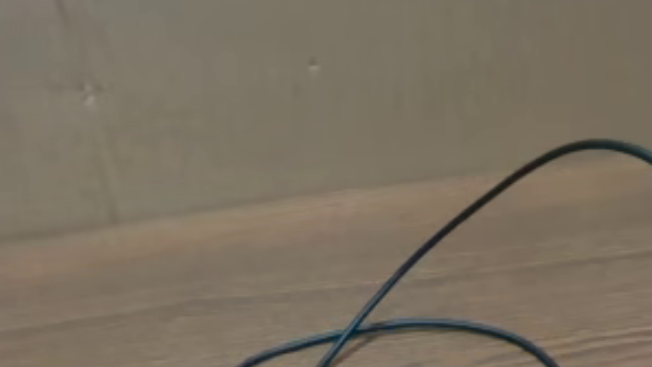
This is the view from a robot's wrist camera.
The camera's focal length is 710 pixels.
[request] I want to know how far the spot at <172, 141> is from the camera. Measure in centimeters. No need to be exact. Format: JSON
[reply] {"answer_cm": 62}
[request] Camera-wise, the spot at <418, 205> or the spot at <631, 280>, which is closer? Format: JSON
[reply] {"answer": "spot at <631, 280>"}
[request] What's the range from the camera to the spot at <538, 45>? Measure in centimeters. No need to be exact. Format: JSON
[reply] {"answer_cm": 60}
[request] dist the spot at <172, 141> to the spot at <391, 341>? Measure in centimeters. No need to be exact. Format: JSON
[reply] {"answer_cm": 29}
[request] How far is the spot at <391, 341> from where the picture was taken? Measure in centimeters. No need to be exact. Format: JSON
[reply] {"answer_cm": 42}
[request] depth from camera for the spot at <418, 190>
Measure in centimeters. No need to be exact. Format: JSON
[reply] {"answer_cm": 62}
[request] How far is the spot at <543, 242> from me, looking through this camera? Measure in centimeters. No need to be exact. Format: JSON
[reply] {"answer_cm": 51}
